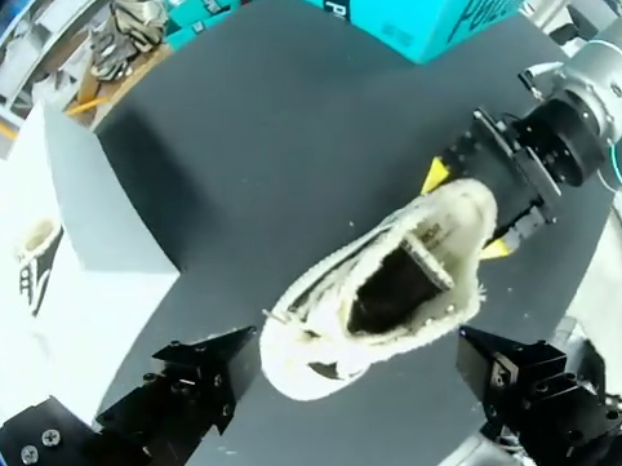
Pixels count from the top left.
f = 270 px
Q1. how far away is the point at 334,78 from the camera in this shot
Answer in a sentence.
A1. From the viewpoint of this photo, the point at 334,78 is 296 millimeters away.

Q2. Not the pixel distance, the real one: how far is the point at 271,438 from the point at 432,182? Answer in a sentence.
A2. The straight-line distance between the point at 271,438 and the point at 432,182 is 321 millimeters.

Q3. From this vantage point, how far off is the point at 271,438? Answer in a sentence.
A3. From the viewpoint of this photo, the point at 271,438 is 240 millimeters away.

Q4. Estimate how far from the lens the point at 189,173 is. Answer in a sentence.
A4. The camera's distance to the point at 189,173 comes out to 285 millimeters.

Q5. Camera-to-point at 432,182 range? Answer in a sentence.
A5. In camera coordinates, the point at 432,182 has a depth of 233 millimeters.

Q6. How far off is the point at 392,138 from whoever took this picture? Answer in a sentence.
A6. Along the camera's viewing axis, the point at 392,138 is 281 millimeters out.

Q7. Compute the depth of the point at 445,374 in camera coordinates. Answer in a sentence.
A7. The distance from the camera to the point at 445,374 is 242 millimeters.

